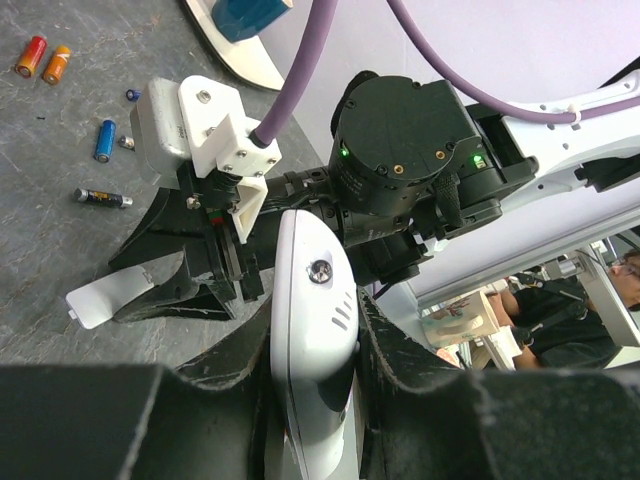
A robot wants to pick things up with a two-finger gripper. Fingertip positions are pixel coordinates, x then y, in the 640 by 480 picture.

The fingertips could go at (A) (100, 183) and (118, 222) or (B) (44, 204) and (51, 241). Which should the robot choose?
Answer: A

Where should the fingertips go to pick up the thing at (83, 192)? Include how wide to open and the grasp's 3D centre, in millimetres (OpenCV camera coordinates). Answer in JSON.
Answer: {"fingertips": [[98, 184], [106, 218]], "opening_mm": 30, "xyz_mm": [-174, -31, 303]}

